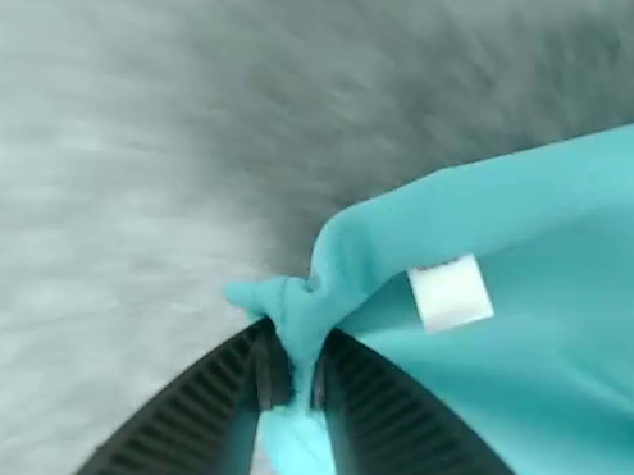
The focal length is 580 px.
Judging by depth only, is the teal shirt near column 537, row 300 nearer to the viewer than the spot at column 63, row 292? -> Yep
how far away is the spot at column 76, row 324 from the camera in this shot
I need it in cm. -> That's 16.7 cm.
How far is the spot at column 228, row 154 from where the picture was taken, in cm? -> Around 14.5 cm.
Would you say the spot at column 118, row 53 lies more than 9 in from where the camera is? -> Nope
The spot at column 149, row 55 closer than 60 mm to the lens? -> Nope
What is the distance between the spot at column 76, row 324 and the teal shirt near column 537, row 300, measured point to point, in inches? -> Roughly 4.9 in.
